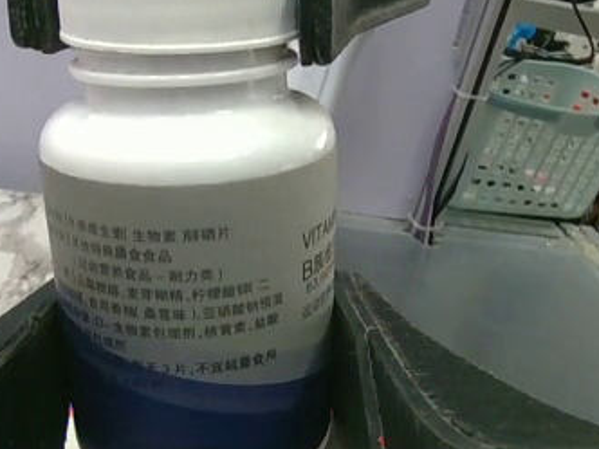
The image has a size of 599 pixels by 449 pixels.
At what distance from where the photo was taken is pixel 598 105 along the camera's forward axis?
3.432 ft

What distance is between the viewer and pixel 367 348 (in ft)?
0.35

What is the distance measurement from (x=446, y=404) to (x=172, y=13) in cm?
6.0

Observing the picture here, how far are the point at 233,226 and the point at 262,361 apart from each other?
0.02m

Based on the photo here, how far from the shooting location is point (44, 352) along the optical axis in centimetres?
11.3

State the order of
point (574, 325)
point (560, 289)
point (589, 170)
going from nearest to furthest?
point (574, 325) < point (560, 289) < point (589, 170)

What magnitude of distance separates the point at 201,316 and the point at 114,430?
28mm

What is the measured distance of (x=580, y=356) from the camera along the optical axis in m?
0.73

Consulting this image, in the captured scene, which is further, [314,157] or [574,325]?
[574,325]

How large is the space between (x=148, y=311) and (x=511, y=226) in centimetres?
90.4

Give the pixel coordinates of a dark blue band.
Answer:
(197, 435)

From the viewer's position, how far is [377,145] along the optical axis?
0.83 metres

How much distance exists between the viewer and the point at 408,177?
0.86 meters

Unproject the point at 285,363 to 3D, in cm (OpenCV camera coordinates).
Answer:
(-0.2, 2.2, 11.6)

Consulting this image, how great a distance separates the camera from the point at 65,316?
11.8 cm

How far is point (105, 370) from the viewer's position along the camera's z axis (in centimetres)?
11.3

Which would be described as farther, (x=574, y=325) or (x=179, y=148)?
(x=574, y=325)

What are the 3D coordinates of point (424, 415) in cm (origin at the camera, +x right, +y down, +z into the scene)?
(1.3, 2.1, 7.9)
